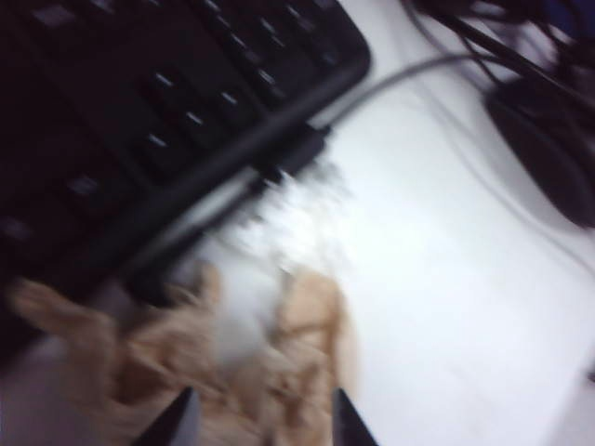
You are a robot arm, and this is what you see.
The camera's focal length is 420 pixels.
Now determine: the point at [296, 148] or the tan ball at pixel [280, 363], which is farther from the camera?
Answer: The point at [296, 148] sits farther back.
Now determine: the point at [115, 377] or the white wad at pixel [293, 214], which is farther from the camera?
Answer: The white wad at pixel [293, 214] sits farther back.
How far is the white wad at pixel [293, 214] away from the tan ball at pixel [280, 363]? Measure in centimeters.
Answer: About 5.8 centimeters.
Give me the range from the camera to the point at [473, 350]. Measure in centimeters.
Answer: 21.3 centimeters from the camera.
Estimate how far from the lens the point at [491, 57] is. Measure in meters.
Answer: 0.257 meters from the camera.
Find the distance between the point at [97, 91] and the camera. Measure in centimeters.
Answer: Its depth is about 15.9 centimeters.
